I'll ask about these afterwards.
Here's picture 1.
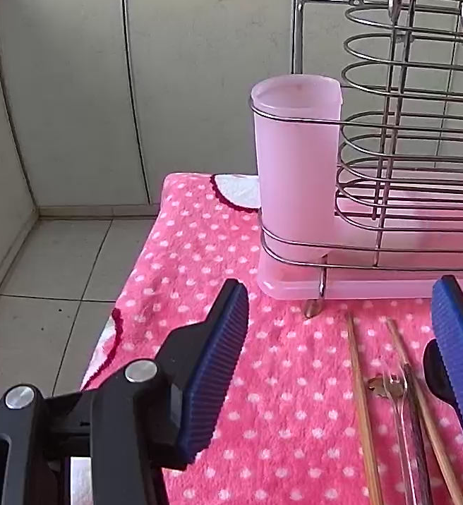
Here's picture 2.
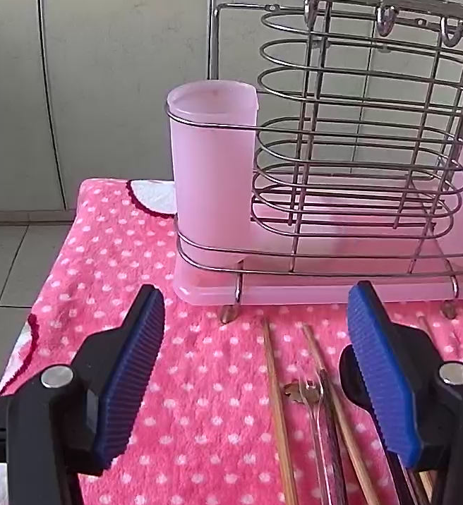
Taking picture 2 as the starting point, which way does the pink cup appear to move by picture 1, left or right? right
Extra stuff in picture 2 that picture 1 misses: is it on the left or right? right
